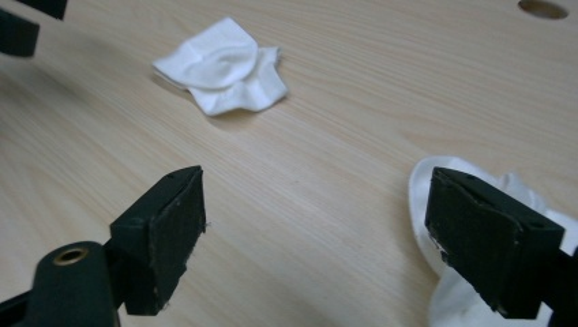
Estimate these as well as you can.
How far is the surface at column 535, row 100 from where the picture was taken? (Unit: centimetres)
24.3
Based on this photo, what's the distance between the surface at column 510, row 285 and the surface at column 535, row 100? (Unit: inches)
9.7
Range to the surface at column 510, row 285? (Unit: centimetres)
6.6
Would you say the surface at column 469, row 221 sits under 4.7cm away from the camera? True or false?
False
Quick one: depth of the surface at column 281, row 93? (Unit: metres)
0.234
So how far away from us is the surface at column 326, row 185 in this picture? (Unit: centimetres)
18.6
